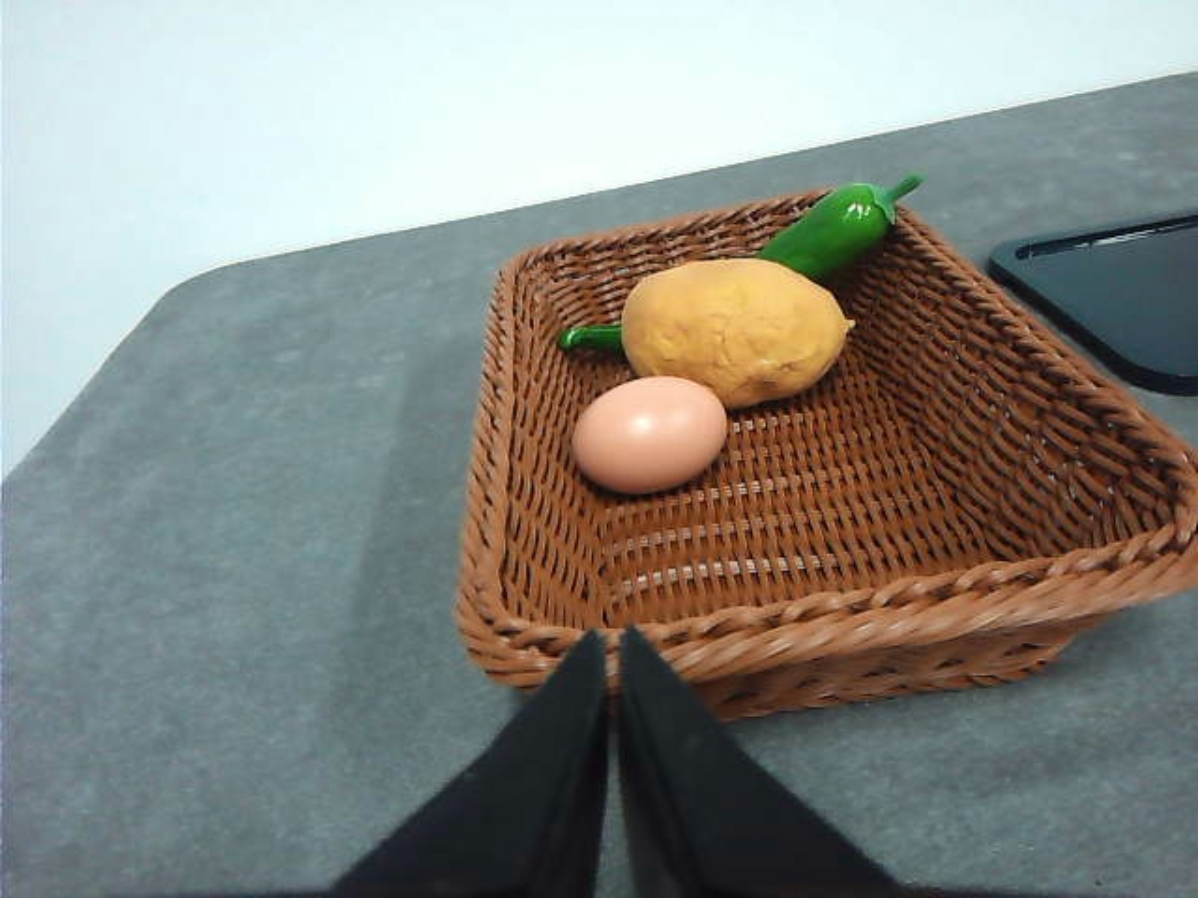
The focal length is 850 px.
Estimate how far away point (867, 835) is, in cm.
21.6
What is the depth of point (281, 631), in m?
0.315
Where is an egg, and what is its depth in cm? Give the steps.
Location: (650, 431)
Edges: (581, 469), (719, 401)
Span in the image = √((719 − 581)² + (469 − 401)²) = 154 px
True span ≈ 5.8 cm
Distance from the camera = focal length × true span ÷ span in the image = 850 × 5.8 ÷ 154 = 32.0 cm
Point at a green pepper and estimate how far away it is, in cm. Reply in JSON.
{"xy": [828, 229], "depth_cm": 38.1}
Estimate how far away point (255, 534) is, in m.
0.370
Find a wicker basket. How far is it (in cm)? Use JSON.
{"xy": [545, 507], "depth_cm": 28.3}
